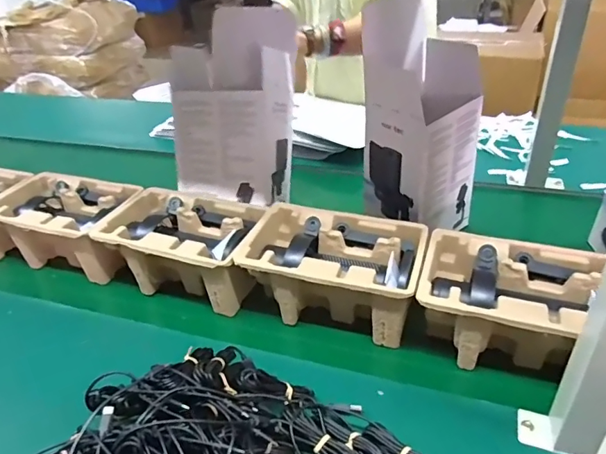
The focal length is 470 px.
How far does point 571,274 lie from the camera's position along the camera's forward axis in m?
0.544

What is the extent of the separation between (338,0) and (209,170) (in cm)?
59.9

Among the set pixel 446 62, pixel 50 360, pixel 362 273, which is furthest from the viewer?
pixel 446 62

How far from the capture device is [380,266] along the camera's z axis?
619mm

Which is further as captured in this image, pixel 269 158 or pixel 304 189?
pixel 304 189

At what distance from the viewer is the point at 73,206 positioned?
775mm

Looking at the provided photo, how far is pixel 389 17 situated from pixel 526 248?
0.373 meters

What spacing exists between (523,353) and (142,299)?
527mm

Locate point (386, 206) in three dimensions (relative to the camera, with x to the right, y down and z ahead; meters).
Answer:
(0.131, -0.033, 0.729)

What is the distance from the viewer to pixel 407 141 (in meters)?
0.642

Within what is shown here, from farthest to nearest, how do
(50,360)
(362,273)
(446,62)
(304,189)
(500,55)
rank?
(500,55) → (304,189) → (446,62) → (50,360) → (362,273)

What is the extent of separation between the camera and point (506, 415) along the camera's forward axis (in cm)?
50.6

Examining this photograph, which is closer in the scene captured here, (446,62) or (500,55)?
(446,62)

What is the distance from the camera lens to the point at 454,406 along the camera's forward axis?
0.521 metres

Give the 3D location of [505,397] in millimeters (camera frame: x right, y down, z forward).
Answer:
(231, 195, 533)

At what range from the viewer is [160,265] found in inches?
27.26

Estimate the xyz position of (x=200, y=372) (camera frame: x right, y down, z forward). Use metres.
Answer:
(-0.101, 0.145, 0.466)

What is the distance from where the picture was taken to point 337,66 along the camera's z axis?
3.989 ft

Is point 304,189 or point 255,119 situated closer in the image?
point 255,119

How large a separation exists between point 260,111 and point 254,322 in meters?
0.318

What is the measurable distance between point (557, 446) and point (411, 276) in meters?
0.220

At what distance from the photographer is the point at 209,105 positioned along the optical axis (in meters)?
0.708

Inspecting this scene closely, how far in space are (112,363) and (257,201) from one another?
0.305 m
